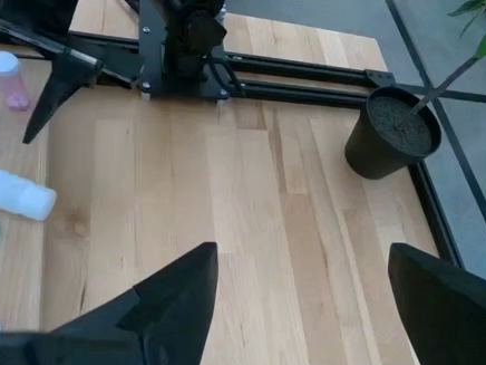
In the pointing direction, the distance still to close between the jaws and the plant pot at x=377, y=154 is 405 mm.
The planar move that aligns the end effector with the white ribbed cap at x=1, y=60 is 276 mm to the left and 62 mm up.
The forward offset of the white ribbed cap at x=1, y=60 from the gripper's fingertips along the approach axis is 274 mm.
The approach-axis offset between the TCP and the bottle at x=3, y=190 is 211 mm.
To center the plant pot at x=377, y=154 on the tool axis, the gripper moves 140 mm to the right and 62 mm down.
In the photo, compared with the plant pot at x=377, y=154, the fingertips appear lower.
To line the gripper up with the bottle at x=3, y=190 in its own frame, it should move 258 mm to the left and 50 mm down.
